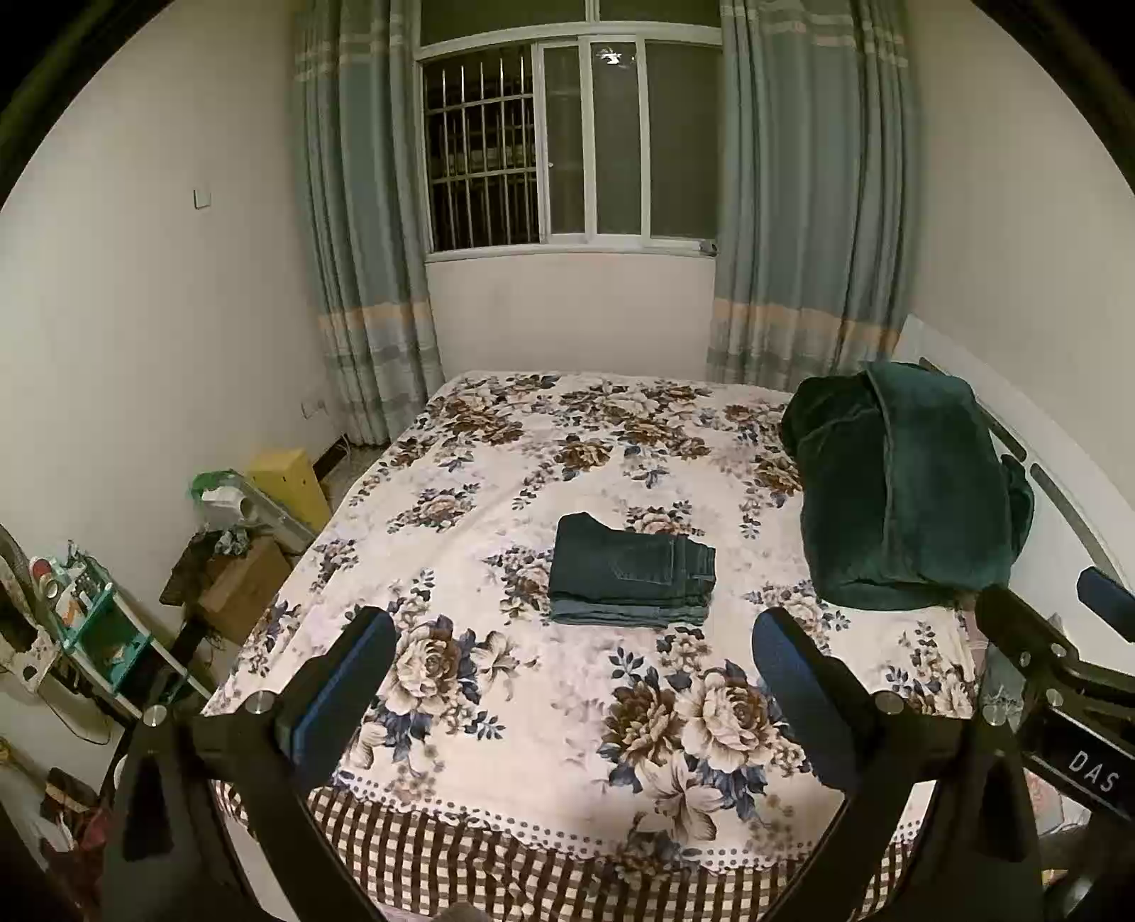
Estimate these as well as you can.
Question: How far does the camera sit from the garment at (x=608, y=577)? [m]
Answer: Around 0.831m.

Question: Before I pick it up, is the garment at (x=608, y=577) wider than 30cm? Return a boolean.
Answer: false

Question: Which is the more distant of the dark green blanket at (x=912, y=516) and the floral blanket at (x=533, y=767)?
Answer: Farther: the dark green blanket

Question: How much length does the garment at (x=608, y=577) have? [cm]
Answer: close to 32.0cm

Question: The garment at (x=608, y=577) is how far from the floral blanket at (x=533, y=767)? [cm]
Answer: Just about 38.7cm.

